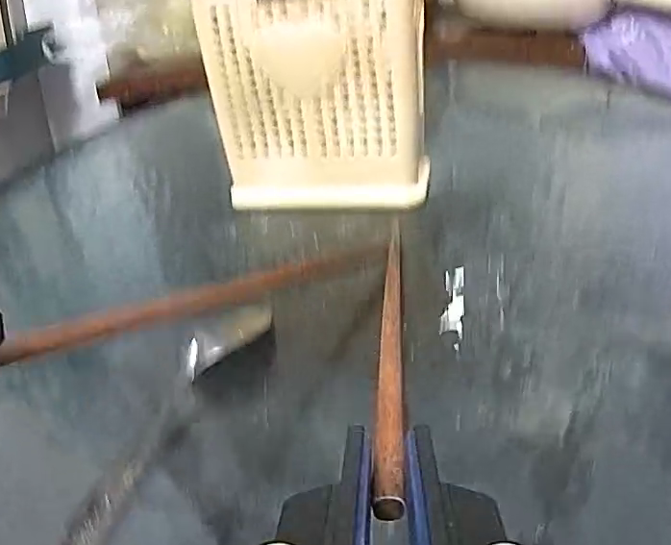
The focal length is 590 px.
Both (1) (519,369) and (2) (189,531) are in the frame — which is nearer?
(2) (189,531)

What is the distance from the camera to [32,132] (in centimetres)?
99.8

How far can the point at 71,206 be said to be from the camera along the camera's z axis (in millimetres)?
464

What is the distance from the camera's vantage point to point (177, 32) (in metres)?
0.944

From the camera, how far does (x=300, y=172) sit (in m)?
0.388

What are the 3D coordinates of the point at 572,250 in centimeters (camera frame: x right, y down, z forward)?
(13.3, -1.3, 31.4)

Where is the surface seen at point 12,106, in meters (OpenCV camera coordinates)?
(-0.587, -0.301, 0.928)

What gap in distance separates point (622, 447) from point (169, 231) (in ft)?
1.018

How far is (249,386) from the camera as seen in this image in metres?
0.253

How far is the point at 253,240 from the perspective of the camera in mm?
367

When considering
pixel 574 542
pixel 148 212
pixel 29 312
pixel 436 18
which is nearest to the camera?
pixel 574 542

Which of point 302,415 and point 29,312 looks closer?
point 302,415

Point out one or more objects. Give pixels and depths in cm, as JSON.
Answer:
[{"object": "cream holder", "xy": [313, 93], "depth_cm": 35.2}]

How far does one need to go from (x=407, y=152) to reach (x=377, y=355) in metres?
0.154

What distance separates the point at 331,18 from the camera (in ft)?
1.056

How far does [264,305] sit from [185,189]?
18.6cm

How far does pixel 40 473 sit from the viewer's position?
0.220m

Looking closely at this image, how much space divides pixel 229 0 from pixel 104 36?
28.02 inches
